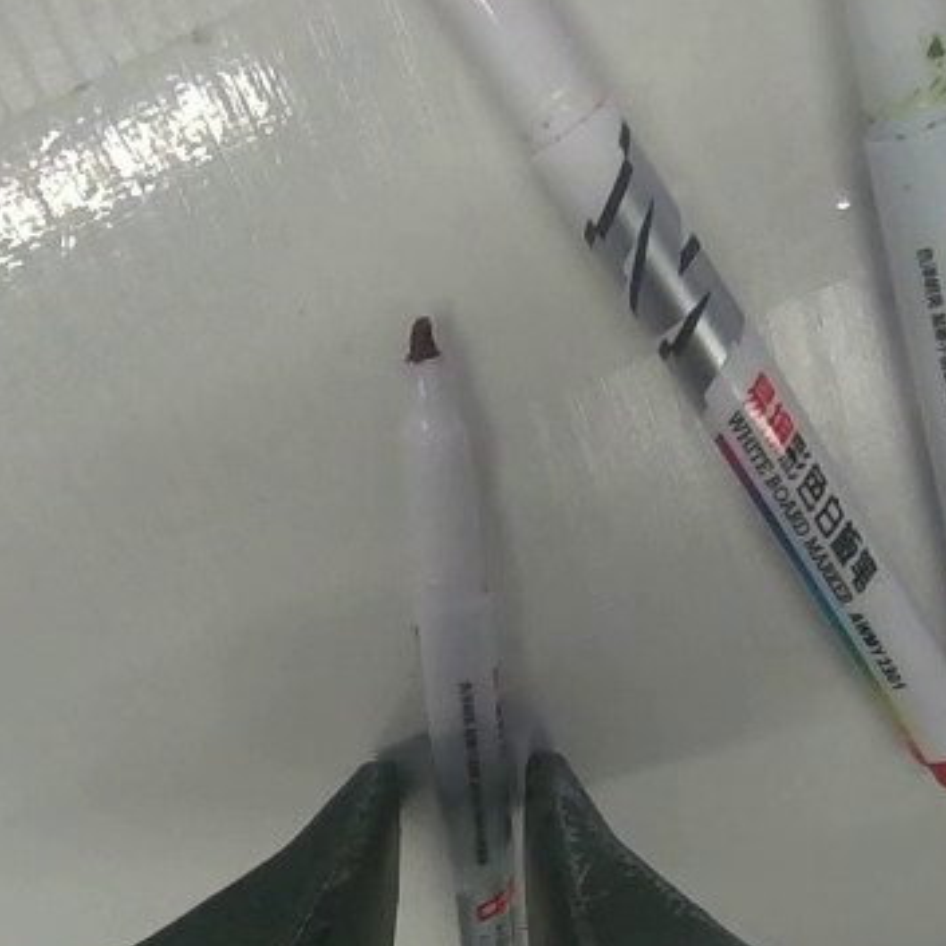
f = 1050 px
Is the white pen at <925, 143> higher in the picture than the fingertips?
Yes
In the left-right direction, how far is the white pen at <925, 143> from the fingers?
Right by 48 mm
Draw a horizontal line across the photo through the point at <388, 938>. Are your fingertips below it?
No
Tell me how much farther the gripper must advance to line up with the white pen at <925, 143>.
19 mm
